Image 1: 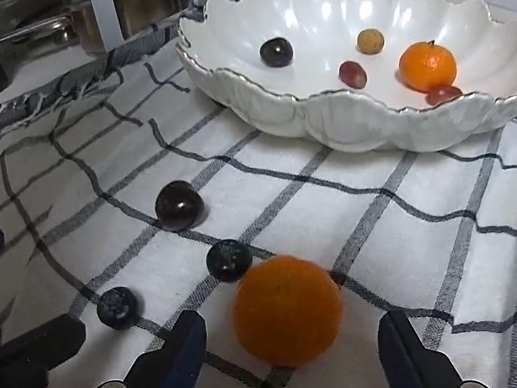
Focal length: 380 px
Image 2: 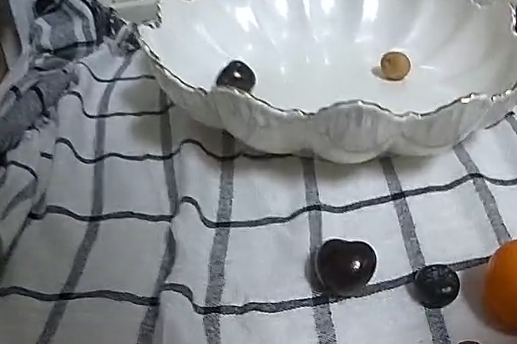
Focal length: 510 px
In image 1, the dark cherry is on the left.
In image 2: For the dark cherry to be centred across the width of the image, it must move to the left.
